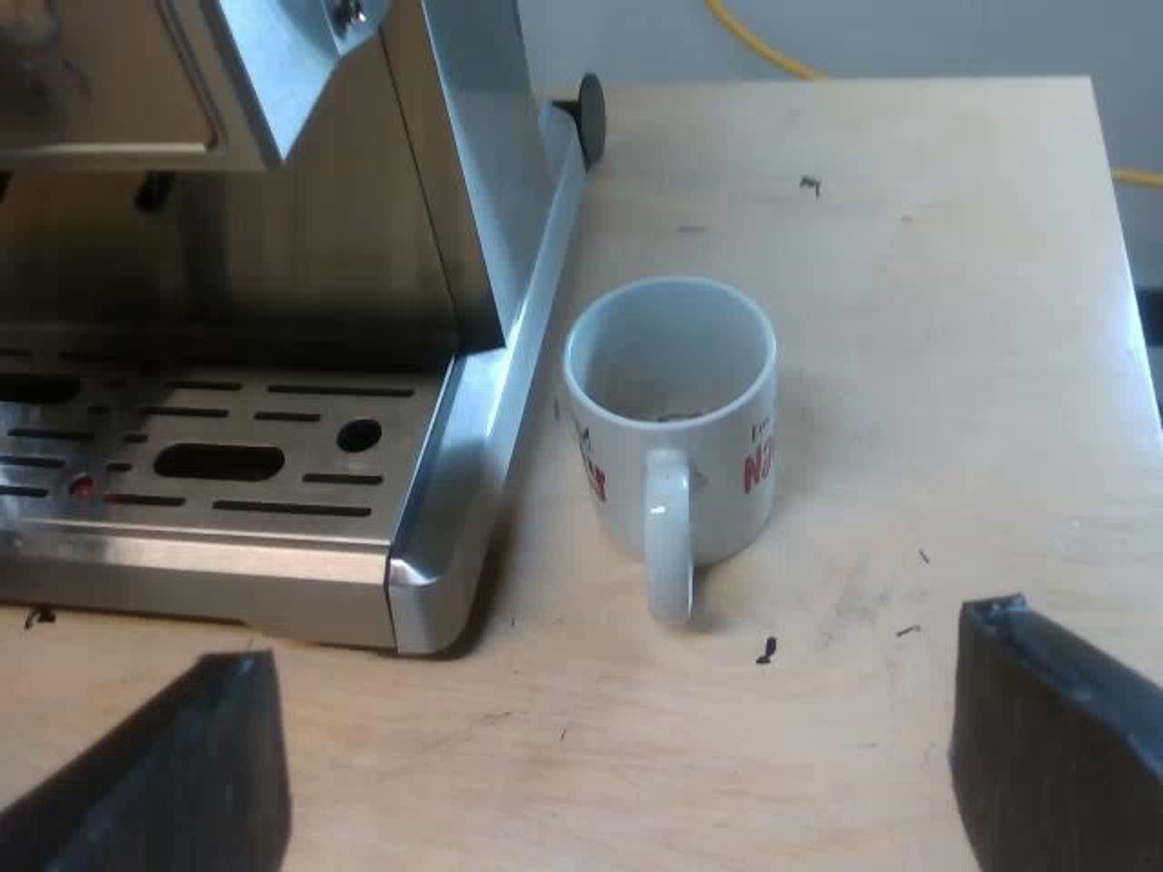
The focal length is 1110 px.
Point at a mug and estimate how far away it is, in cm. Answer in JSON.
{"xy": [675, 427], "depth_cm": 40.1}
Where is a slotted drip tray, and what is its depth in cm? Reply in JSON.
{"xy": [218, 464], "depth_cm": 47.0}
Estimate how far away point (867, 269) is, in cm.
57.9
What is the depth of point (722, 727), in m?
0.426
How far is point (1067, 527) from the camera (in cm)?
46.7
